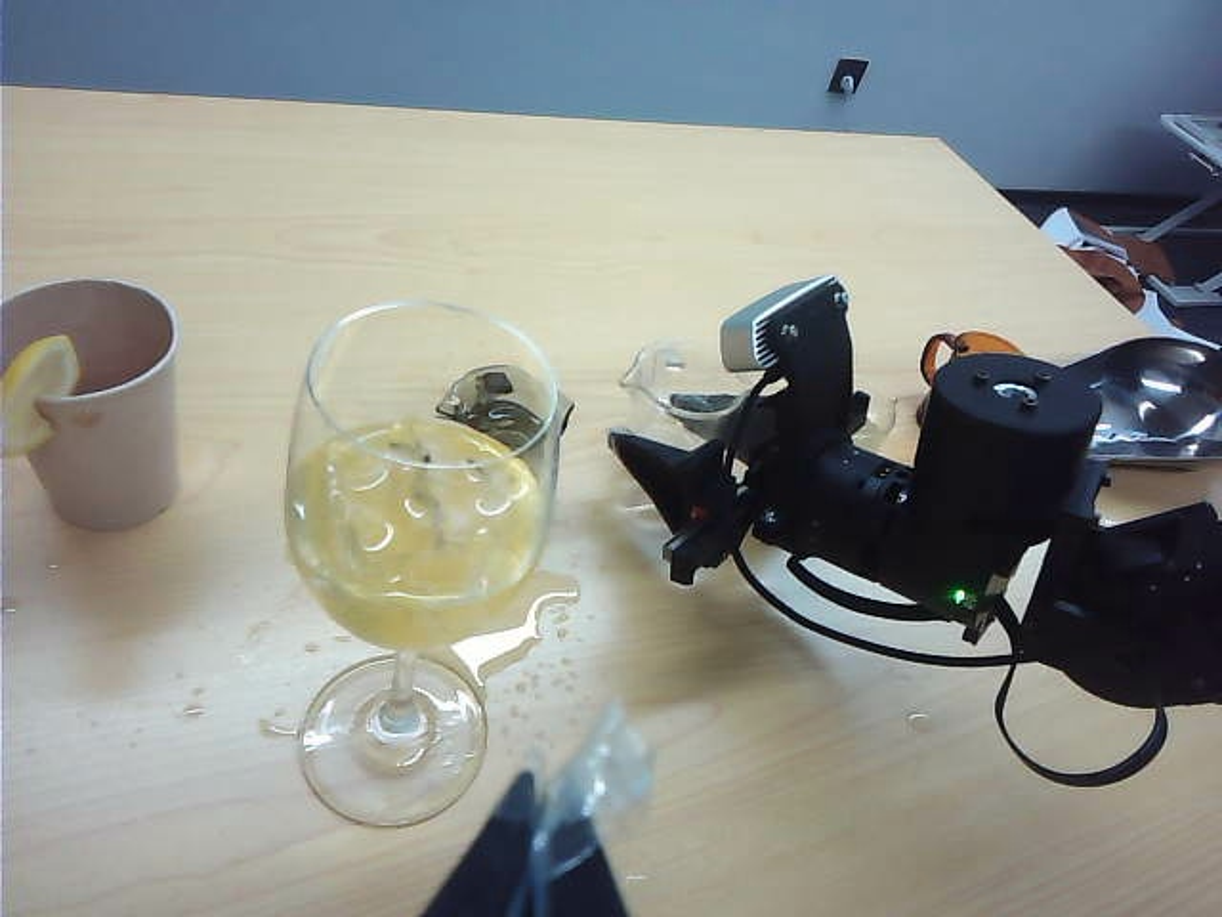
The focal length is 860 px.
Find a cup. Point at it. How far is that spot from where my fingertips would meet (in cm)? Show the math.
Where the fingertips would meet: at (542, 808), depth ≈ 9.5 cm
Cup: at (107, 467), depth ≈ 36.5 cm
Ahead = object depth − fingertip depth = 36.5 − 9.5 = 27.0 cm
Right of the fingertips ≈ -20.8 cm
Down from the fingertips ≈ -3.5 cm
Straight-line distance = √(ahead² + right² + down²) = √(27.0² + (-20.8)² + (-3.5)²) = 34.3 cm
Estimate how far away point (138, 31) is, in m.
1.478
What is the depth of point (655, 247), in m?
0.682
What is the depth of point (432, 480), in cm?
24.3
